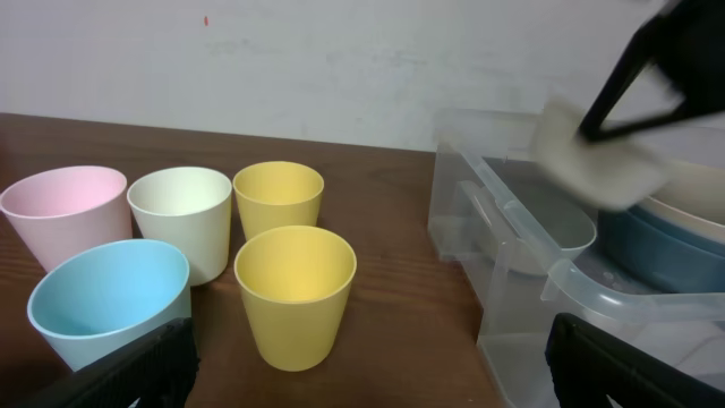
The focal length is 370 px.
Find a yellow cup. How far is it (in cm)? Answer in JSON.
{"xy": [296, 262], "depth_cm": 27.3}
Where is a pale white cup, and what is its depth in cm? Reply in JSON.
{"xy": [179, 196], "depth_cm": 32.5}
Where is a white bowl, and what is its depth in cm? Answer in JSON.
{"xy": [700, 192], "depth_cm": 40.2}
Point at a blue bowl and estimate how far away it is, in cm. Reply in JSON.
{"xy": [663, 255], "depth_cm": 34.0}
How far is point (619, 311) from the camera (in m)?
0.162
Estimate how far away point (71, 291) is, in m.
0.217
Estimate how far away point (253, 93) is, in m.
0.559
